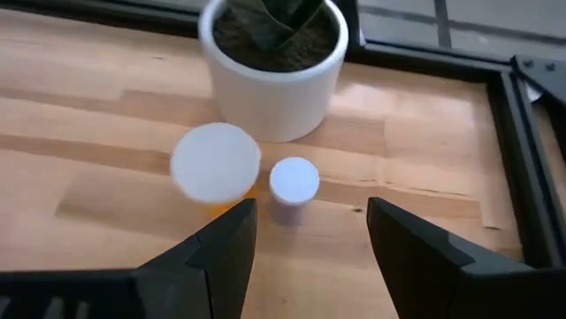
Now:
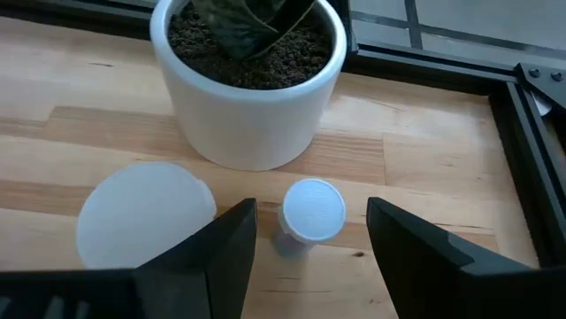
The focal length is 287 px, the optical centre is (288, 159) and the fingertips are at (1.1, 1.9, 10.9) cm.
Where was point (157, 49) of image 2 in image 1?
[204, 42]
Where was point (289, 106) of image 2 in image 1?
[299, 87]
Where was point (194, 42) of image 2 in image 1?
[232, 38]
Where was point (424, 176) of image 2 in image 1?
[419, 151]
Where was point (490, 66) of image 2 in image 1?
[488, 57]
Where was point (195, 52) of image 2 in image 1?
[233, 45]
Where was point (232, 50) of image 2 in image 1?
[259, 43]
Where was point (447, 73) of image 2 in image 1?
[446, 65]
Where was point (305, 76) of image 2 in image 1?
[313, 63]
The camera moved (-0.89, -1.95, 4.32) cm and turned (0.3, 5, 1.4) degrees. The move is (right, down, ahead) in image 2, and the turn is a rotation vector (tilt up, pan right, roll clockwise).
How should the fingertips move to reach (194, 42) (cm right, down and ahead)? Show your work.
Match in image 1: (232, 38)
Lens distortion: small
With the camera's turn undone = (232, 38) rotated by (-0.3, -5, -1.4) degrees = (203, 39)
Disparity in x = 203 - 194 = 9 px, too small to triangulate
Depth ≈ 14.6 cm
Right of the camera = (x - centre x) · depth / focal length = (194 - 288) · 14.6 / 287 = -4.8 cm
Down from the camera = (y - centre y) · depth / focal length = (42 - 159) · 14.6 / 287 = -6.0 cm
Offset = (right, down, depth) - fingertips = (-4.8, -6.0, 14.6) - (1.1, 1.9, 10.9) = (-5.9, -7.9, 3.7) cm
Between the fingers? no
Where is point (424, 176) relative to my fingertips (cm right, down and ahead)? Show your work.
Match in image 1: (419, 151)
Lens distortion: small
With the camera's turn undone = (419, 151) rotated by (-0.3, -5, -1.4) degrees = (390, 150)
Disparity in x = 390 - 424 = -34 px
Pixels from centre = 390 - 288 = 102 px
Depth = (focal length · move right - pixels from centre · move ahead) / disparity = (287 · (-0.89) - 102 · 4.32) / (-34) = (-255.43 - 440.64) / (-34) = -696.07 / (-34) = 20.5 cm
Right of the camera = (x - centre x) · depth / focal length = (424 - 288) · 20.5 / 287 = 9.7 cm
Down from the camera = (y - centre y) · depth / focal length = (176 - 159) · 20.5 / 287 = 1.2 cm
Offset = (right, down, depth) - fingertips = (9.7, 1.2, 20.5) - (1.1, 1.9, 10.9) = (8.6, -0.7, 9.6) cm
Between the fingers? no
